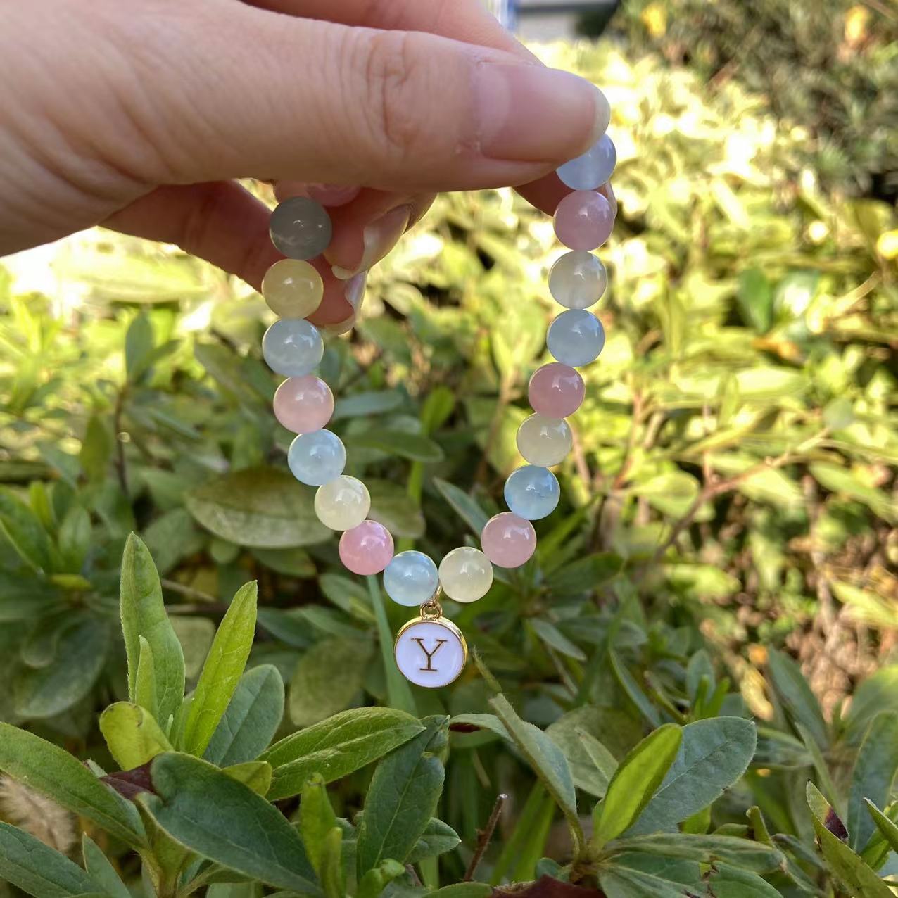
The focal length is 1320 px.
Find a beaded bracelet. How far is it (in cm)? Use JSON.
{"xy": [536, 435], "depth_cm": 18.5}
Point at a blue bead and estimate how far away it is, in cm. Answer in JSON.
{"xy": [576, 338], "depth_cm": 18.4}
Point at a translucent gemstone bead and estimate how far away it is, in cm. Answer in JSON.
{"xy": [300, 228], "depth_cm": 18.4}
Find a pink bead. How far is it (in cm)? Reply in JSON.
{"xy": [584, 220], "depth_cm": 18.1}
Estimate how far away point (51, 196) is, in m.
0.172
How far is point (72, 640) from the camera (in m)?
0.185
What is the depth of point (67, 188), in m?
0.172
